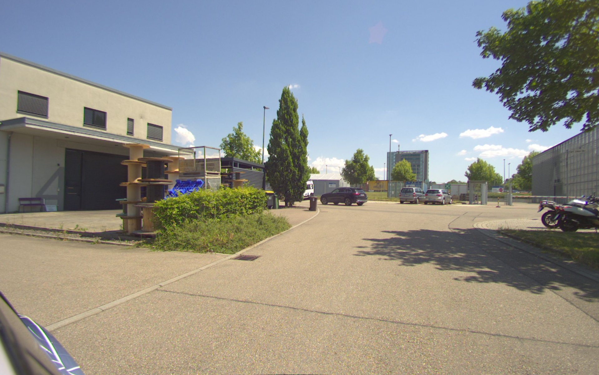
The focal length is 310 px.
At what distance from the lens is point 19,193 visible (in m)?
18.9

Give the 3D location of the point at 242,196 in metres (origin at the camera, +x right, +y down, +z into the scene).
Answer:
(-1.87, 0.35, 11.17)

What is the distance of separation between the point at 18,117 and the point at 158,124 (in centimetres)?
1023

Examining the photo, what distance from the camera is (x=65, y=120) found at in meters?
21.1

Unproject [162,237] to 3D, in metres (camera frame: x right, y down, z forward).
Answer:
(-3.44, 1.29, 8.09)

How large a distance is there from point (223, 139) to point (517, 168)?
7479cm

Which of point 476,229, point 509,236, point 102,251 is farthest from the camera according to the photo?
point 476,229

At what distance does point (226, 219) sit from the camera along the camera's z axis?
402 inches

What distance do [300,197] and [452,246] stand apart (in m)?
17.0

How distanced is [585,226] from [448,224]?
4.25 m

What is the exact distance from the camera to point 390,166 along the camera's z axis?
1462 inches

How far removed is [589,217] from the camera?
9720 mm

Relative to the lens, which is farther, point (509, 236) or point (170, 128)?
point (170, 128)

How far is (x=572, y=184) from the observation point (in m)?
43.0

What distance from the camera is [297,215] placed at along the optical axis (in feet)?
60.1

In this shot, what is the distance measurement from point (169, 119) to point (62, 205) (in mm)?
11565

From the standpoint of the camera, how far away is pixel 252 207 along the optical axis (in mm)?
11566

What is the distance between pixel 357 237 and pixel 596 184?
1667 inches

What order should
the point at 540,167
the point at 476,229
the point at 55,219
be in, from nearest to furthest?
the point at 476,229
the point at 55,219
the point at 540,167

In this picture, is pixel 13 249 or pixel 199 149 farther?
pixel 199 149

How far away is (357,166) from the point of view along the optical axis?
36453mm

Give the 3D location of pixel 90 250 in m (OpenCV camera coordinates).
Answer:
(-5.17, 1.58, 7.89)

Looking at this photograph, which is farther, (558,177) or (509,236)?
(558,177)
